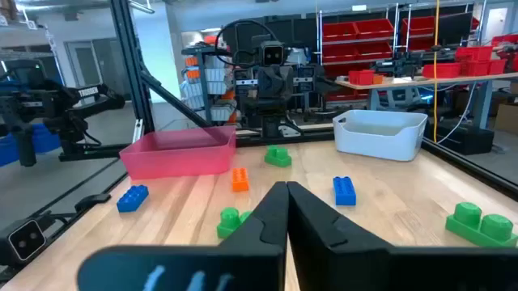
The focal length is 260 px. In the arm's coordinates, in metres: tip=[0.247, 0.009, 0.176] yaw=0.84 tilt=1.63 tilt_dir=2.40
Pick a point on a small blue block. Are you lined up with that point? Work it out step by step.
Small blue block: at (342, 183)
Where the gripper would land if lowered straight down: below the image
Offset right in the image ≈ 0.121 m
Offset up in the image ≈ 0.321 m
Image right, in the arm's axes = (cos(yaw), sin(yaw)) = (cos(0.84), sin(0.84)) = (0.667, 0.745)
Image up, in the arm's axes = (-sin(yaw), cos(yaw)) = (-0.745, 0.667)
Move = offset right × image right + offset up × image up = 0.121 × (0.667, 0.745) + 0.321 × (-0.745, 0.667) = (-0.158, 0.304) m
New position = tip + move = (0.247, 0.009) + (-0.158, 0.304) = (0.089, 0.313) m
Length of the move = √((-0.158)² + 0.304²) = 0.343 m
Lined up (within 0.02 m)? 0.343 ≥ 0.02, so no
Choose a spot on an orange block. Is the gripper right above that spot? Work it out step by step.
Orange block: at (239, 175)
Where the gripper would land if lowered straight down: below the image
Offset right in the image ≈ -0.066 m
Offset up in the image ≈ 0.390 m
Image right, in the arm's axes = (cos(yaw), sin(yaw)) = (cos(0.84), sin(0.84)) = (0.667, 0.745)
Image up, in the arm's axes = (-sin(yaw), cos(yaw)) = (-0.745, 0.667)
Move = offset right × image right + offset up × image up = -0.066 × (0.667, 0.745) + 0.390 × (-0.745, 0.667) = (-0.335, 0.211) m
New position = tip + move = (0.247, 0.009) + (-0.335, 0.211) = (-0.088, 0.220) m
Length of the move = √((-0.335)² + 0.211²) = 0.396 m
Lined up (within 0.02 m)? 0.396 ≥ 0.02, so no
